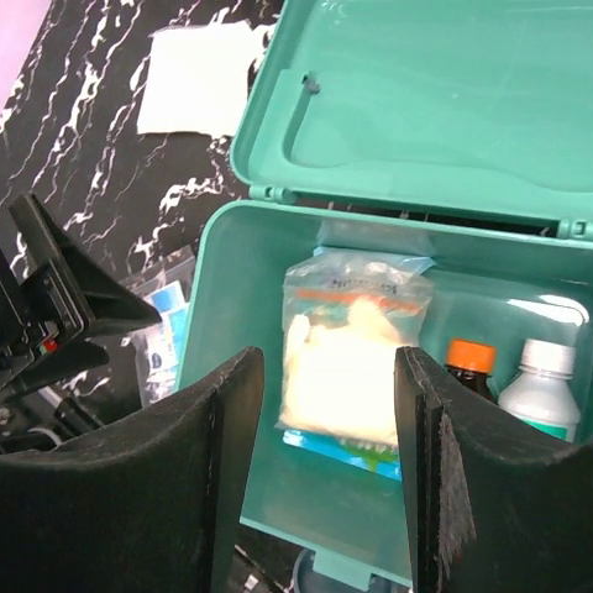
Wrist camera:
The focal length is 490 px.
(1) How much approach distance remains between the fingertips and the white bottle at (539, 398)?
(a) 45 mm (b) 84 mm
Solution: (a) 45 mm
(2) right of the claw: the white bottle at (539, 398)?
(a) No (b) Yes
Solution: (b) Yes
